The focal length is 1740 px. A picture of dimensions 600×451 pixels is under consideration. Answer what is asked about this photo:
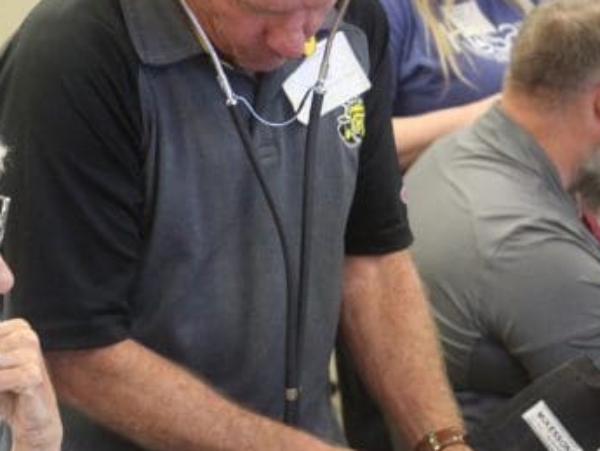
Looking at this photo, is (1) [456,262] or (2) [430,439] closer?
(2) [430,439]

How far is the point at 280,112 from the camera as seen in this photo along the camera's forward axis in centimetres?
203

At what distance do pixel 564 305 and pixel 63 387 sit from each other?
92cm

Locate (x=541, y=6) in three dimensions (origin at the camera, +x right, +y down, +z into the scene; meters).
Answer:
(0.39, -0.35, 2.78)

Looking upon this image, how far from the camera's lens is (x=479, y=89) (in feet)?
11.2

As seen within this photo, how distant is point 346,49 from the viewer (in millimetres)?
2118

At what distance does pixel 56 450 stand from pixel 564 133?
4.11 feet

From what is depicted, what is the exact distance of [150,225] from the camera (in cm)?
197

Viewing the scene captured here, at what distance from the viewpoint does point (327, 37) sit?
6.84 feet

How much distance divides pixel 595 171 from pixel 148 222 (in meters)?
1.15

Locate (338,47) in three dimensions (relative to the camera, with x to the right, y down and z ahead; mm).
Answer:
(46, -215, 2107)

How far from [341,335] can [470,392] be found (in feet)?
1.65

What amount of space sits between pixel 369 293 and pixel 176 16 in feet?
1.67

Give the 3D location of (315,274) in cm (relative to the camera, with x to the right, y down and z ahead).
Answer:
(2, 6, 208)

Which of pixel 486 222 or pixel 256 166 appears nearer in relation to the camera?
pixel 256 166

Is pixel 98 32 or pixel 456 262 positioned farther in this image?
pixel 456 262

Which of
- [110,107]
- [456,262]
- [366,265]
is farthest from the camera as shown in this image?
[456,262]

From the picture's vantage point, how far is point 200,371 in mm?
2019

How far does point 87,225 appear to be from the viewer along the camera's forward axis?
1.92 m

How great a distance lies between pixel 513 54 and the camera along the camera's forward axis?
110 inches

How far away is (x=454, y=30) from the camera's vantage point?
348cm

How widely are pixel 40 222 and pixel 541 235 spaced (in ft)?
3.19

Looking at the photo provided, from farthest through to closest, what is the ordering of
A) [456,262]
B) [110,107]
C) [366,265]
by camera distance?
1. [456,262]
2. [366,265]
3. [110,107]
